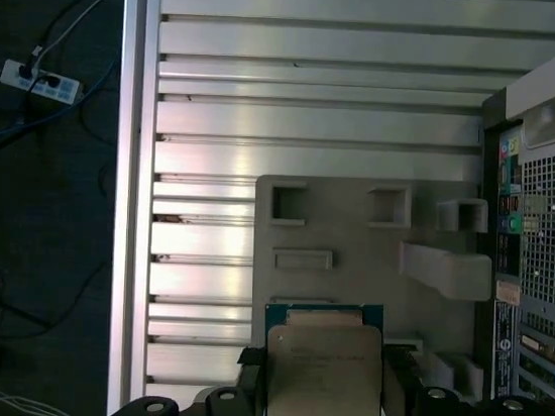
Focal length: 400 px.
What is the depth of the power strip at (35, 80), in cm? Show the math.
Real size ≈ 23.3 cm
Opposite edges: (2, 70), (79, 94)
Apparent size = sqrt((79 - 2)^2 + (94 - 70)^2) = 81 px
Distance from the camera = focal length * real size / apparent size = 400 * 23.3 / 81 = 115.1 cm
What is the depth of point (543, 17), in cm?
39.4
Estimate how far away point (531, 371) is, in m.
0.321
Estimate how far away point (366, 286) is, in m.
0.385
